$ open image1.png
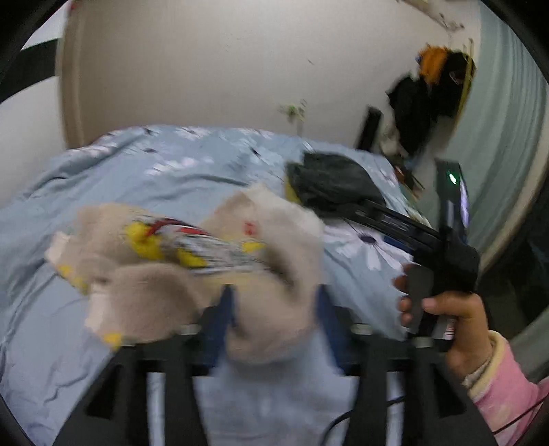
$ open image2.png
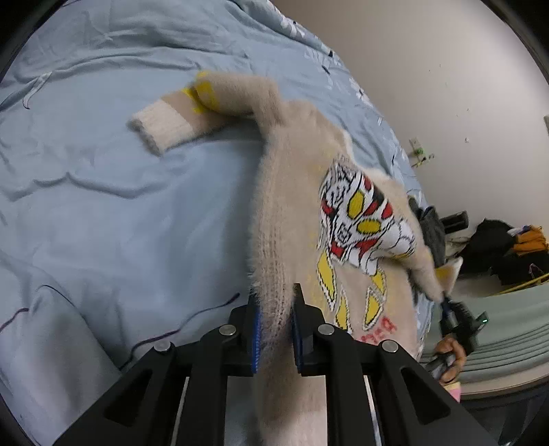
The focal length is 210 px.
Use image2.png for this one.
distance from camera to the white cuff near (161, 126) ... 0.6 feet
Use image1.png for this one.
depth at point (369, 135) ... 5.2 feet
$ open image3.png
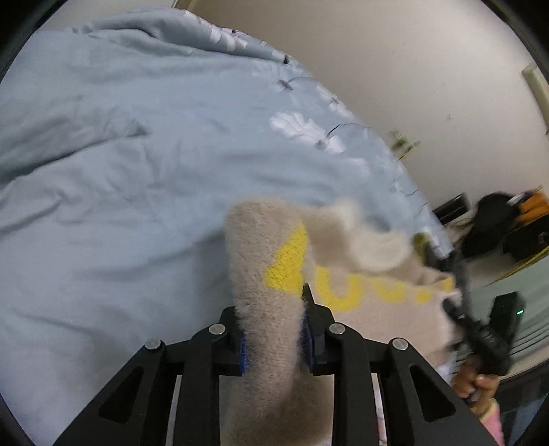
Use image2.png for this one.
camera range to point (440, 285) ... 1.2 feet
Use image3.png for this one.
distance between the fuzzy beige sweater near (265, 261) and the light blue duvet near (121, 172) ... 0.5 feet
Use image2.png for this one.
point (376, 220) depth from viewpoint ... 0.7 feet
